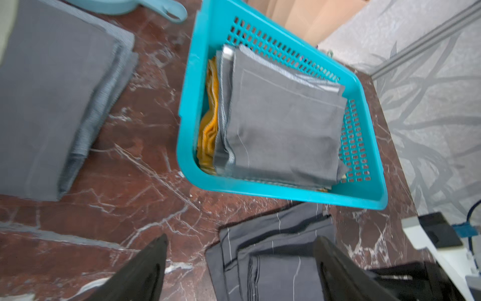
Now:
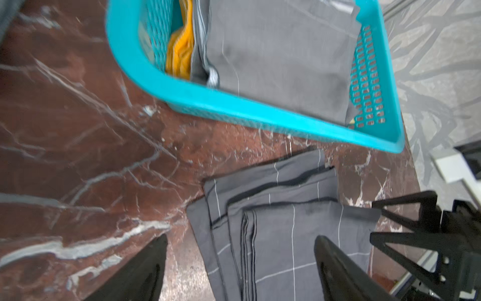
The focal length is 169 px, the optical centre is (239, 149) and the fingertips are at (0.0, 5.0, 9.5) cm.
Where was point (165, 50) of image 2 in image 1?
[197, 132]
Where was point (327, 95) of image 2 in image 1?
[320, 157]
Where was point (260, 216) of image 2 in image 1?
[263, 261]
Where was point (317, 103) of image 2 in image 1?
[310, 165]
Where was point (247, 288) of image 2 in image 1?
out of view
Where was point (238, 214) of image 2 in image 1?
[246, 258]
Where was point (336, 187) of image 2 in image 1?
[333, 235]
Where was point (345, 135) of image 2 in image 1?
[330, 199]
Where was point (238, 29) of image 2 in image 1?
[249, 114]
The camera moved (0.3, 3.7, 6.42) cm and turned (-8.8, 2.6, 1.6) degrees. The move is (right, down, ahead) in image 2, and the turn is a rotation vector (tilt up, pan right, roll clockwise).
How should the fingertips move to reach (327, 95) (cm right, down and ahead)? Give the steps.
In image 1: (320, 157)
Lens distortion: small, but non-square pixels can throw off triangulation
Depth by eye ≈ 25.3 cm
Right of the camera ≈ 13.3 cm
Down from the camera ≈ -7.6 cm
From the fingertips = (right, down, depth) − fingertips = (13.3, -7.6, 25.3) − (0.0, 5.0, 9.5) = (13.3, -12.6, 15.8) cm
Would closing now pinch that exact spot? no
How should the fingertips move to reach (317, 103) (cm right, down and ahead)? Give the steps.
In image 1: (310, 165)
Lens distortion: small, but non-square pixels can throw off triangulation
Depth by eye ≈ 23.8 cm
Right of the camera ≈ 11.0 cm
Down from the camera ≈ -6.0 cm
From the fingertips = (right, down, depth) − fingertips = (11.0, -6.0, 23.8) − (0.0, 5.0, 9.5) = (11.0, -11.0, 14.3) cm
Would closing now pinch that exact spot? no
